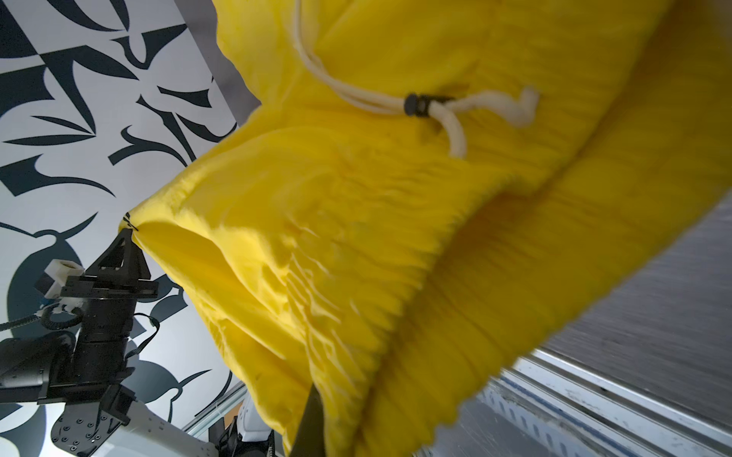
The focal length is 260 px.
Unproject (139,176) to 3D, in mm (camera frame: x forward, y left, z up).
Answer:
(634, 518, 128)

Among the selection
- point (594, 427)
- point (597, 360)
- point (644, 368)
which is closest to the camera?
point (644, 368)

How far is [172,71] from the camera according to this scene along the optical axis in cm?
64.3

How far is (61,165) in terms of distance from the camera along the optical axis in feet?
1.856

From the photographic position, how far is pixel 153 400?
0.688 meters

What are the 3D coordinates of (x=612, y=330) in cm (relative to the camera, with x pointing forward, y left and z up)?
(15.2, -15.6, -5.5)

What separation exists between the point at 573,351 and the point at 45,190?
3.008ft

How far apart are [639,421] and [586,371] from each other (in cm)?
3.3

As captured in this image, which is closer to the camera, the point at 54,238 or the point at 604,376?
the point at 604,376

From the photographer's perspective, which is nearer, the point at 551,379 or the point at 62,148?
the point at 551,379

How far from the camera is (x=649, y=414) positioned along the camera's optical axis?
0.158 m

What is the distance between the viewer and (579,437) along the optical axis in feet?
0.684

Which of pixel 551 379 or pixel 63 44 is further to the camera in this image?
pixel 63 44

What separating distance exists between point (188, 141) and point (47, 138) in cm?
26.1

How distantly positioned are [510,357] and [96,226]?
0.834 meters

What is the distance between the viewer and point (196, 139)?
0.683 m

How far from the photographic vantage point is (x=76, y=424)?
343 millimetres

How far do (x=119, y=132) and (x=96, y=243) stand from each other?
25.1 centimetres

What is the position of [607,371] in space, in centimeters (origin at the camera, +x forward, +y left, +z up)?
(16.8, -16.9, -8.6)

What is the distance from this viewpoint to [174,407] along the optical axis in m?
0.713

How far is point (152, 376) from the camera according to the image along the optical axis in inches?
26.85

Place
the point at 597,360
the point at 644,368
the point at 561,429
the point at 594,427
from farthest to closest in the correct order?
the point at 561,429 > the point at 594,427 > the point at 597,360 > the point at 644,368

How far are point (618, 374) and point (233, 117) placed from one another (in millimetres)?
838
